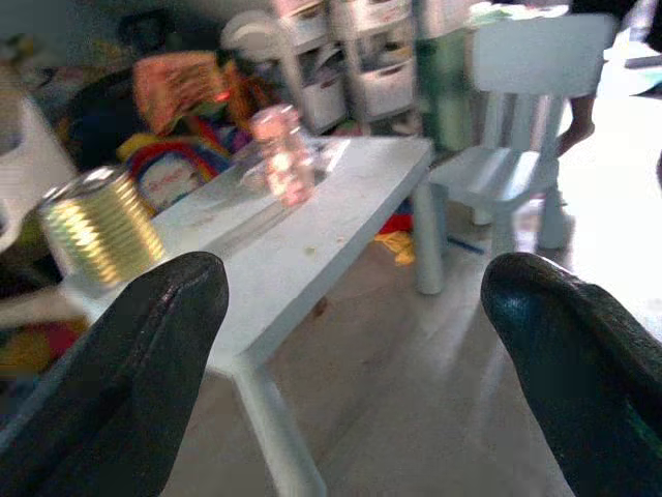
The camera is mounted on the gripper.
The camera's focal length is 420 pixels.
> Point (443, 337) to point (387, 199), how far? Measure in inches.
15.6 inches
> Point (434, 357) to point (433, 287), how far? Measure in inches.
8.2 inches
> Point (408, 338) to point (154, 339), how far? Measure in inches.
39.2 inches
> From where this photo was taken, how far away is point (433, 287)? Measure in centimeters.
109.5 centimeters
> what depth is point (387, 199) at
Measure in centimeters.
80.1 centimeters
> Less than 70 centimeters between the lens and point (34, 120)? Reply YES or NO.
NO
